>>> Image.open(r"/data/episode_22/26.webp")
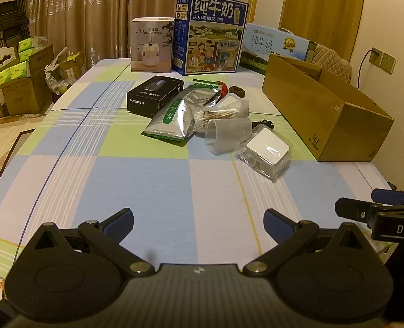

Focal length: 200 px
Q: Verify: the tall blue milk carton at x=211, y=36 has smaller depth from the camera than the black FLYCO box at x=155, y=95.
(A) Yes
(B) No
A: B
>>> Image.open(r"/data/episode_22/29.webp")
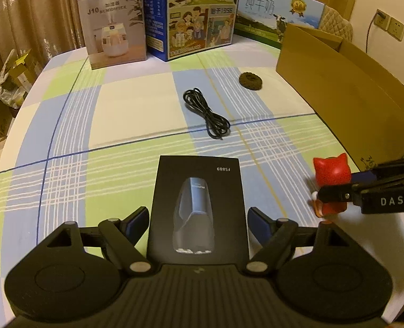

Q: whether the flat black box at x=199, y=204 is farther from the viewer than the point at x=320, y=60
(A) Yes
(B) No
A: B
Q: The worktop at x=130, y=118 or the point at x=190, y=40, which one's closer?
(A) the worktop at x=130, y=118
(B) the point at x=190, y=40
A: A
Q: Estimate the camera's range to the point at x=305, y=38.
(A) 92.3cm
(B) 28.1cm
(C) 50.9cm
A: B
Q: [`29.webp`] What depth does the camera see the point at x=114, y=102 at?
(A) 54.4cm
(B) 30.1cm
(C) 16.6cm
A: B
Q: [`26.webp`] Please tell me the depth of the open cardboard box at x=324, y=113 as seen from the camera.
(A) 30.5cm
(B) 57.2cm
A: A
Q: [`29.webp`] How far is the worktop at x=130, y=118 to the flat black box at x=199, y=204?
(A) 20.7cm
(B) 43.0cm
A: A
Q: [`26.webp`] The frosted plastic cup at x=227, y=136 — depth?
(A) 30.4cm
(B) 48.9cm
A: A
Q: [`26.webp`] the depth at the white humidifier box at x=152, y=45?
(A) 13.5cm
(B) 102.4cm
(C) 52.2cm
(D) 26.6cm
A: C
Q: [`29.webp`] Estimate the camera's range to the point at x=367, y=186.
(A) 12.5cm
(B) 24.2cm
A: A
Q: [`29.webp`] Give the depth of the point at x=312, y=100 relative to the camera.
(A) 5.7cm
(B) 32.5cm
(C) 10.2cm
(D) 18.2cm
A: B
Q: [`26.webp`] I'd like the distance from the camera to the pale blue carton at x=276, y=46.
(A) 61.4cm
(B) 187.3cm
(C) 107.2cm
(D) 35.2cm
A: A
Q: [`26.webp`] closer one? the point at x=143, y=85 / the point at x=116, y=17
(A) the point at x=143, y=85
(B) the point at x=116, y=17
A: A
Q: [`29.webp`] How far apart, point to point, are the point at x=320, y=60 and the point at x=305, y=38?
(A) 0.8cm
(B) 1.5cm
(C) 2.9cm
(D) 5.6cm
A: D
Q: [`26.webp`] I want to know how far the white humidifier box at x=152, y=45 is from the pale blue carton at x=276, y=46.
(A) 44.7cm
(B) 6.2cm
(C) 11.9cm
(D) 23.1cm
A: A
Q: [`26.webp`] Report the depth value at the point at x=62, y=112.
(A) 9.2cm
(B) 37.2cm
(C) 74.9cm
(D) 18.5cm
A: B
